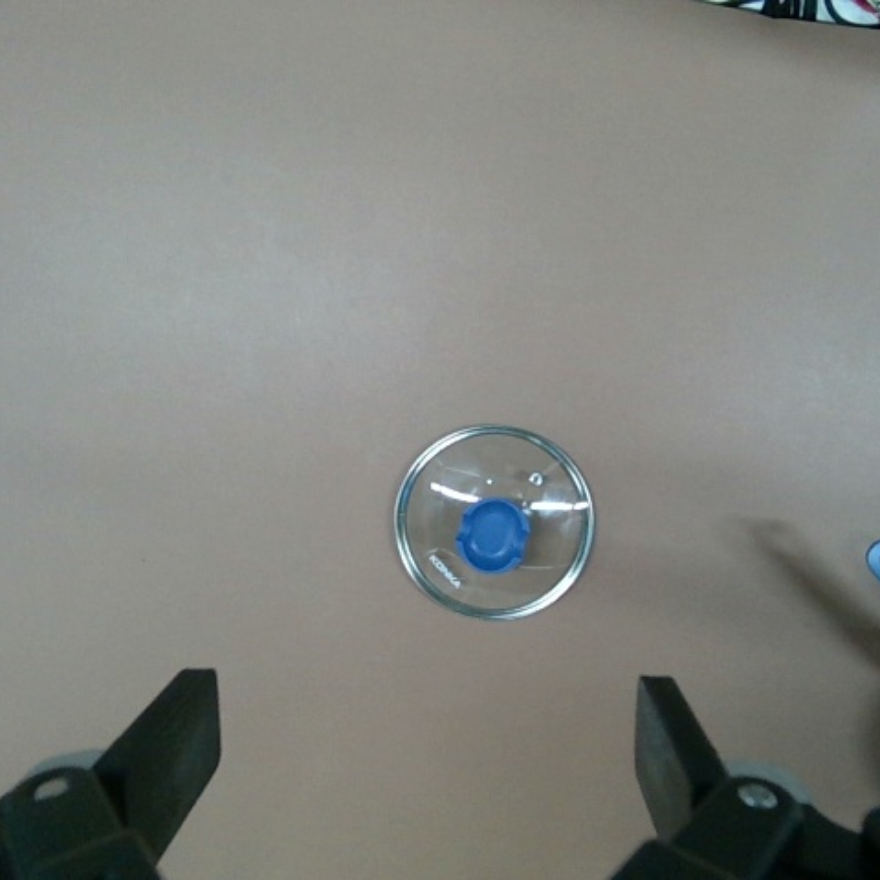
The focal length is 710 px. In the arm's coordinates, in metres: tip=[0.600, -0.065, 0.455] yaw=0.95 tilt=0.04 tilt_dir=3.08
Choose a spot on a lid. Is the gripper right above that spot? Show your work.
Lid: pixel (495, 523)
Spot straight below the gripper: (474, 491)
Gap right in the picture ≈ 0.018 m
Gap up in the picture ≈ -0.019 m
Picture right, in the arm's axes = (cos(yaw), sin(yaw)) = (cos(0.95), sin(0.95)) = (0.582, 0.813)
Picture up, in the arm's axes = (-sin(yaw), cos(yaw)) = (-0.813, 0.582)
Move = gap right × picture right + gap up × picture up = 0.018 × (0.582, 0.813) + (-0.019) × (-0.813, 0.582) = (0.026, 0.004) m
Goal = tip + move = (0.600, -0.065) + (0.026, 0.004) = (0.626, -0.061) m
Distance to move = √(0.026² + 0.004²) = 0.026 m
Lined up (within 0.02 m)? 0.026 ≥ 0.02, so no
